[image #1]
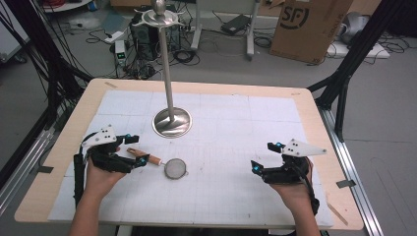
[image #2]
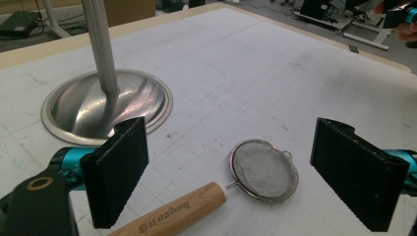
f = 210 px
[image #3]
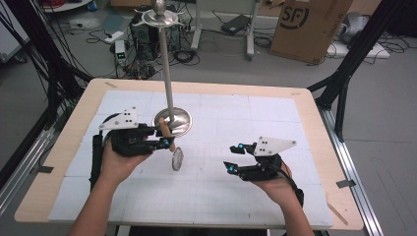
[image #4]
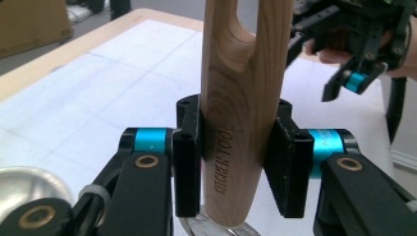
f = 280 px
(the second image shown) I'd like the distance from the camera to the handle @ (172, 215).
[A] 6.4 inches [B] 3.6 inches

A

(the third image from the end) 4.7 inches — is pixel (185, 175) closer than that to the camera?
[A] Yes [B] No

B

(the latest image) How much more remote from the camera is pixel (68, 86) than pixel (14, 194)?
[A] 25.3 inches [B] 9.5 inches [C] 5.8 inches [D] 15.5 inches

C

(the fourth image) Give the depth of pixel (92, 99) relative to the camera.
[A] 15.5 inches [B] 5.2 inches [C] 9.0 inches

A

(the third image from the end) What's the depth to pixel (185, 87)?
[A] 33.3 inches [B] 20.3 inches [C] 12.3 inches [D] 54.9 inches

C

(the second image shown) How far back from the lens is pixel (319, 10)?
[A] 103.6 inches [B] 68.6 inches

A

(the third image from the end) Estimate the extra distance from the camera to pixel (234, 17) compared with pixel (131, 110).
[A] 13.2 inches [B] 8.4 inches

A

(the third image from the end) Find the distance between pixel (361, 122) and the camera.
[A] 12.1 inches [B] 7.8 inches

A

